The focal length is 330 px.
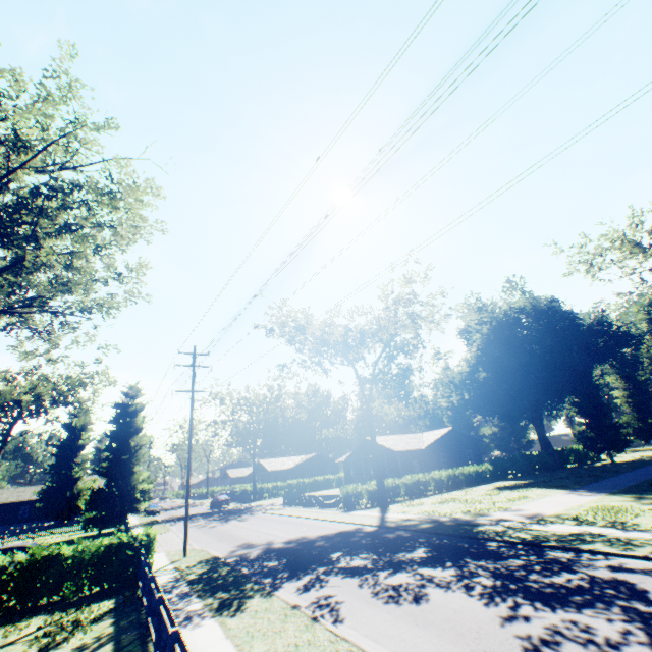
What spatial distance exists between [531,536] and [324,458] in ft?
196

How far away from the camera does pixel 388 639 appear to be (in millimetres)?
7031

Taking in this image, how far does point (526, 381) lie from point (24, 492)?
82.1m

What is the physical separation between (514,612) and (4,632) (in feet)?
48.3

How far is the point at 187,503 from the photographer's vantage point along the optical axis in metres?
18.2

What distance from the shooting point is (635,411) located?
62.7 metres

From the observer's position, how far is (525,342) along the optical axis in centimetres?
4462

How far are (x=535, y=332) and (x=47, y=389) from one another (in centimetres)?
6472

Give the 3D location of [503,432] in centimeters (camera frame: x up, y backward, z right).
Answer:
(-2329, -7131, 3889)

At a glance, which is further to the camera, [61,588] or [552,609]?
[61,588]

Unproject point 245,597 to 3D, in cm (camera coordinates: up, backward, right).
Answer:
(-852, -1023, -254)

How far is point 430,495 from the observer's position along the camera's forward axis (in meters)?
31.2

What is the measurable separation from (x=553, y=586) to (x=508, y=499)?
16887 millimetres

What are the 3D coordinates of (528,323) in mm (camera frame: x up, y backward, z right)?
(348, -44594, 27662)

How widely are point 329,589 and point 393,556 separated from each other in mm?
3734

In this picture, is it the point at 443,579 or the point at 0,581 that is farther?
the point at 0,581

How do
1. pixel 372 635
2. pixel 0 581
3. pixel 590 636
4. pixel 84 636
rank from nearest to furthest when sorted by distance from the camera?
pixel 590 636 < pixel 372 635 < pixel 84 636 < pixel 0 581

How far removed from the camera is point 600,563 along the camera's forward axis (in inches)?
380

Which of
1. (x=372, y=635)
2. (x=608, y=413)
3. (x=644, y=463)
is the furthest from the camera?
(x=608, y=413)

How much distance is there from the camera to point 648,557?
9484 mm

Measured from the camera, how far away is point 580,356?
151 feet

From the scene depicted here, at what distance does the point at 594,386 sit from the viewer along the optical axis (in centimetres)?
4503
